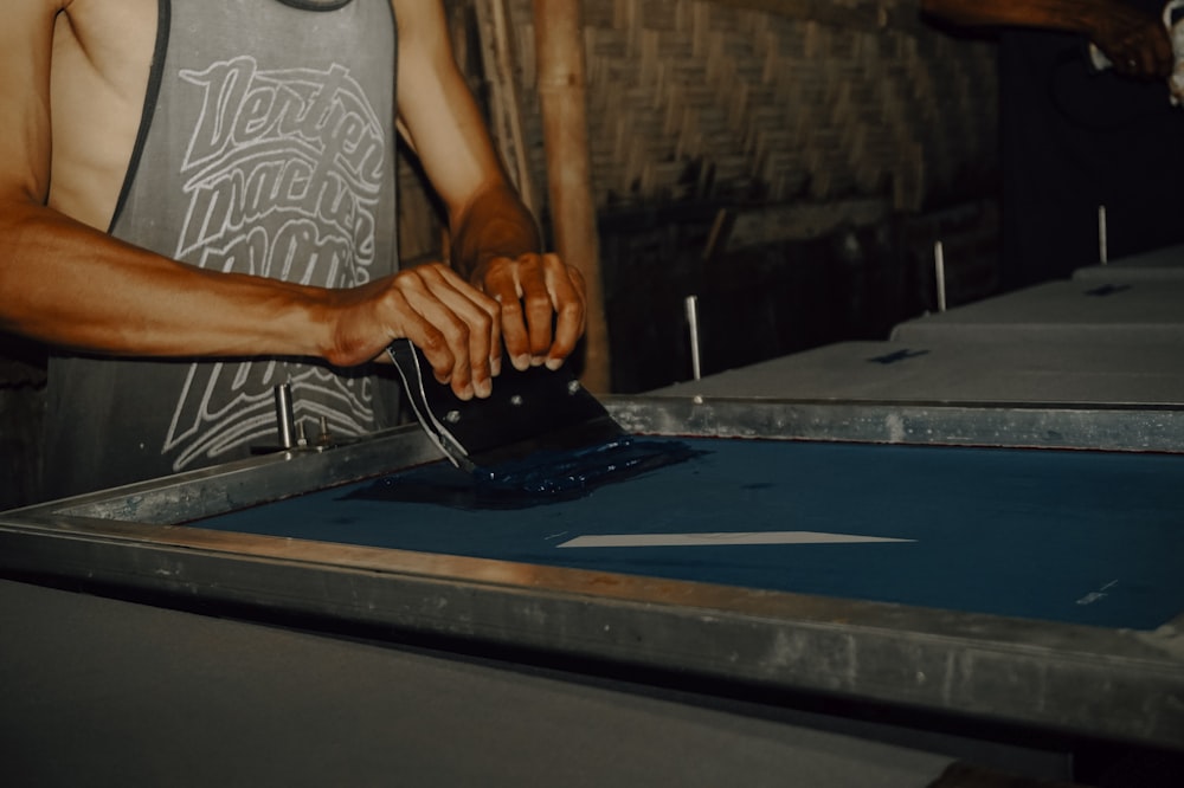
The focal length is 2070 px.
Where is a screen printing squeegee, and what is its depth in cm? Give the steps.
Pixel: (504, 413)
Endpoints: (410, 399), (623, 432)
Span in the image = √((623 − 410)² + (432 − 399)²) = 216 px
True span ≈ 13.8 cm
Distance from the camera = focal length × true span / span in the image = 2070 × 13.8 / 216 = 132.2 cm
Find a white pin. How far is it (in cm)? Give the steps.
Pixel: (693, 334)
Endpoints: (692, 296), (695, 379)
Span in the image = √((695 − 692)² + (379 − 296)²) = 83 px
True span ≈ 7.6 cm
Distance from the camera = focal length × true span / span in the image = 2070 × 7.6 / 83 = 189.5 cm
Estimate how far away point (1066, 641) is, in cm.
85.2
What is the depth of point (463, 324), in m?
1.271
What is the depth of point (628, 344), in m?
2.415
